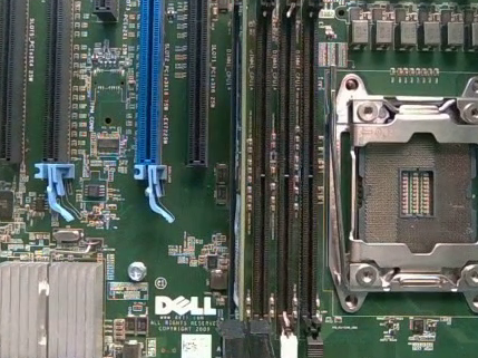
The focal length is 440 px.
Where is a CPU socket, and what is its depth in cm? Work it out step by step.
Location: (415, 192)
Endpoints: (417, 291), (419, 97)
Apparent size = √((419 - 417)² + (291 - 97)²) = 194 px
Physical size ≈ 8.4 cm
Depth = focal length · physical size / apparent size = 440 · 8.4 / 194 = 19.1 cm
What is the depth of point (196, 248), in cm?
19.3
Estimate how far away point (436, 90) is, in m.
0.20
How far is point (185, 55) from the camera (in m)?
0.20
